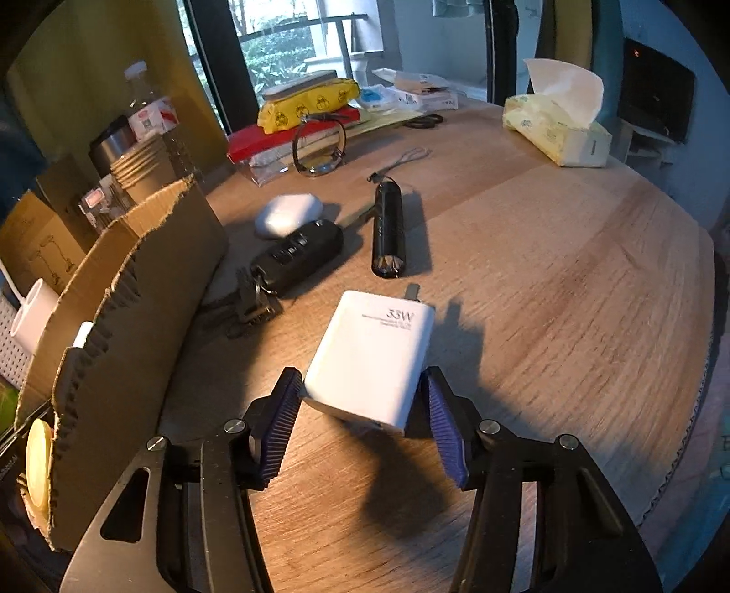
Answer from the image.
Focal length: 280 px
Depth estimate for the spot at (x=404, y=501), please. (in m) 0.097 m.
What's the camera's distance to the spot at (x=413, y=422) (m)? 0.119 m.
Would the spot at (x=470, y=277) be farther from the viewpoint than the spot at (x=310, y=153)? (Y/N) N.
Depth reading at the spot at (x=348, y=173) (m)? 0.267 m.
